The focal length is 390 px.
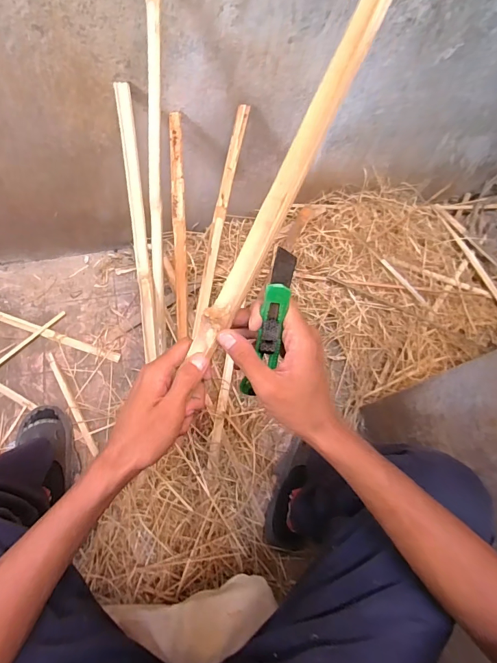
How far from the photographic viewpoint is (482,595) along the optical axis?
0.39 metres

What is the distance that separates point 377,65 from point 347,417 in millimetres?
765

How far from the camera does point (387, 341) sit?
41.42 inches

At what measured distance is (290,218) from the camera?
1.08 metres

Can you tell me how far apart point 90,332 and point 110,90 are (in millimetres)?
594

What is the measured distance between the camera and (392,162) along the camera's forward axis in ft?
3.44

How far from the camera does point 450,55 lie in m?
0.79

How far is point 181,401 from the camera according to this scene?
352 mm

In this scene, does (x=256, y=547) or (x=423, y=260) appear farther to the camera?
(x=423, y=260)

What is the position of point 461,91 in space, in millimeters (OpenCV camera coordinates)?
(460, -540, 900)

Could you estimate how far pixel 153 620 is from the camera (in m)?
0.62

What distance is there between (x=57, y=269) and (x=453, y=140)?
1120 mm

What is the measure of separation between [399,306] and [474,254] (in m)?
0.31

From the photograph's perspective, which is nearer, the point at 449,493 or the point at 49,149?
the point at 449,493

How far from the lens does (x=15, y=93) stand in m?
0.60

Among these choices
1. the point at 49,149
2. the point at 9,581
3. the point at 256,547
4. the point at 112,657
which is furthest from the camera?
the point at 256,547

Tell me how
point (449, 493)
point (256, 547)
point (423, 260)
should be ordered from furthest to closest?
point (423, 260) → point (256, 547) → point (449, 493)

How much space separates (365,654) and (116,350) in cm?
76.0

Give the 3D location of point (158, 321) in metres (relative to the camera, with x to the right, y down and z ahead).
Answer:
(-0.206, -0.027, 0.827)

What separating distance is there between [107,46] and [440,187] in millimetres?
996

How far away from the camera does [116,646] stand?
0.52m

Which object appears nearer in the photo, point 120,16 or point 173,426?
point 173,426

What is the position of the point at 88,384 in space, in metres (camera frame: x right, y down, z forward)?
(-0.415, 0.131, 0.949)
